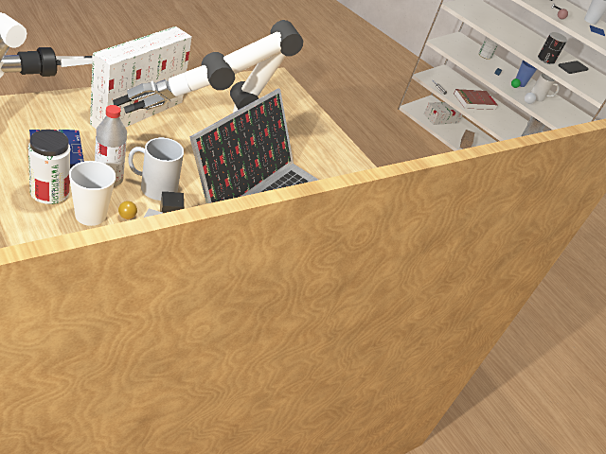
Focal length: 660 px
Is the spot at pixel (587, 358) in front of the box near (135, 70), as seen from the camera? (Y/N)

N.

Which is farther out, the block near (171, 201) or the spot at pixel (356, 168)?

The spot at pixel (356, 168).

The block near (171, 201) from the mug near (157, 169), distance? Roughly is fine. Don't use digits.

Eight centimetres.

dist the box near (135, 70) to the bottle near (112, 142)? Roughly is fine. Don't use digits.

Twenty-five centimetres.

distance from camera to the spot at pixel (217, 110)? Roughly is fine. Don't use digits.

One hundred eighty-two centimetres.

